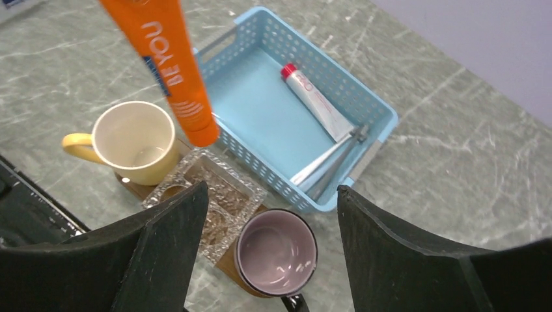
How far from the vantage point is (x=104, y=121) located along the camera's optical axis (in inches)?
11.81

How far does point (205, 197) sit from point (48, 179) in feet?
1.19

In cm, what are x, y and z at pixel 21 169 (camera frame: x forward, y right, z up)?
(37.9, -35.3, -2.0)

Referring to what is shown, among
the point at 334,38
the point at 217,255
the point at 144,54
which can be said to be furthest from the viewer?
the point at 334,38

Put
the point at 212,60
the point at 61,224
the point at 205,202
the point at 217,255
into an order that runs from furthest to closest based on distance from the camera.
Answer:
the point at 212,60, the point at 61,224, the point at 217,255, the point at 205,202

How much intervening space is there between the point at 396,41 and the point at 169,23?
1.911 ft

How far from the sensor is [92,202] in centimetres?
38.2

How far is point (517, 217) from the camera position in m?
0.52

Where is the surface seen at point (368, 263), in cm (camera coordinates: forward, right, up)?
(9.4, 2.9, -3.7)

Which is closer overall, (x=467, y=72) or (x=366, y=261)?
(x=366, y=261)

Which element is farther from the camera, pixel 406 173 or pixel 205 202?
pixel 406 173

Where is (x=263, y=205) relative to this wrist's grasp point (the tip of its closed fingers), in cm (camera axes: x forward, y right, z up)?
(25.8, -1.9, -5.5)

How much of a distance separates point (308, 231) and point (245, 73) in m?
0.32

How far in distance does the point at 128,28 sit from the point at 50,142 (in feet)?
1.14

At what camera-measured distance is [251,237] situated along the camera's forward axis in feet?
1.20

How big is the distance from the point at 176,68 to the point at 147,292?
13.8 cm

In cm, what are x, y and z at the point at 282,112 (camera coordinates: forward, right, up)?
(49.1, 0.3, 7.3)

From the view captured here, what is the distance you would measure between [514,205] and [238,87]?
556 mm

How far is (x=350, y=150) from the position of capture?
0.49m

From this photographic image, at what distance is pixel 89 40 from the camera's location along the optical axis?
0.47 m

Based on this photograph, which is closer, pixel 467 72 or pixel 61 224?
pixel 61 224

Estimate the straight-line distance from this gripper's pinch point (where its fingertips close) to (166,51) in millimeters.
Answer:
106

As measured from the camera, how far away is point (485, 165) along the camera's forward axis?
0.54 m

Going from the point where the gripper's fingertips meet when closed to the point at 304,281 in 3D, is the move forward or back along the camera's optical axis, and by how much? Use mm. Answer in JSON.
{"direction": "forward", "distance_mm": 141}

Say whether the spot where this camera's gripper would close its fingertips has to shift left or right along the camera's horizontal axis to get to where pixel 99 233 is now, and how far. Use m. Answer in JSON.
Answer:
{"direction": "left", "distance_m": 0.048}

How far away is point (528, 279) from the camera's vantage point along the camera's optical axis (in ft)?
0.12

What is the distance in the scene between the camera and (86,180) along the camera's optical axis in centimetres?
39.1
